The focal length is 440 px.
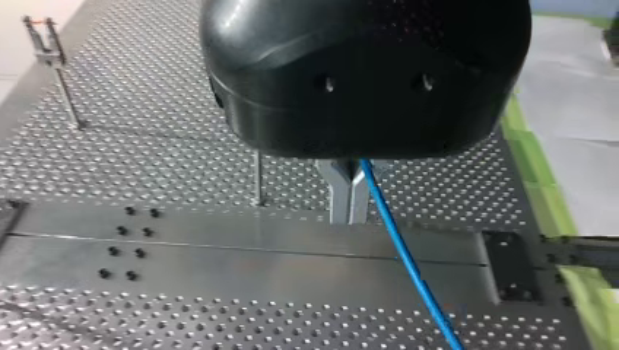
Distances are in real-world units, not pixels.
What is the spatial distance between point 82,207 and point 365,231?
0.357 meters

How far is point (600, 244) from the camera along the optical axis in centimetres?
58.2

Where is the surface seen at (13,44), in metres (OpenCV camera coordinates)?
(-0.953, -0.447, 1.413)

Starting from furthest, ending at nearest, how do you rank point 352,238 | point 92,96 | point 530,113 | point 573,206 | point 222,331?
1. point 530,113
2. point 92,96
3. point 573,206
4. point 352,238
5. point 222,331

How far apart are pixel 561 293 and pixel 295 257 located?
12.43 inches

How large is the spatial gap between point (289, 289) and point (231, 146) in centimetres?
25.0

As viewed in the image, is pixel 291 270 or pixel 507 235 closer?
pixel 291 270

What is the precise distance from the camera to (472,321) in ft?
1.615

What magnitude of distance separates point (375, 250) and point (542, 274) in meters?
0.202

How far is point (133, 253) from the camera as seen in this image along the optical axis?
0.518 metres

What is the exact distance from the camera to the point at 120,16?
881 millimetres

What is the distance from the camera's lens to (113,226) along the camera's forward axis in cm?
54.2

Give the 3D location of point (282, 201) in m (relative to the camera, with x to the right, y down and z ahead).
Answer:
(-0.041, 0.023, 0.588)

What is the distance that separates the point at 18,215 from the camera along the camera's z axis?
0.542 m

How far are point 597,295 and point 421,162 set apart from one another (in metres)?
0.275

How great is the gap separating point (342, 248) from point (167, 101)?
1.253 ft

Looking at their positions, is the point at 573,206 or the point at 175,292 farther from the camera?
the point at 573,206

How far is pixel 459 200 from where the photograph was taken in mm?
613

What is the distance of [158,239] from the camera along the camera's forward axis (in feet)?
1.750

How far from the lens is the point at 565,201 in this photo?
0.627m

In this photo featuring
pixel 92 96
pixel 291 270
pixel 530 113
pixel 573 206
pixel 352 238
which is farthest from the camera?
pixel 530 113

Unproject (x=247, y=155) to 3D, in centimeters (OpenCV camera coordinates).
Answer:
(-9.5, -4.3, 64.3)

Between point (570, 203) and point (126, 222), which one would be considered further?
point (570, 203)
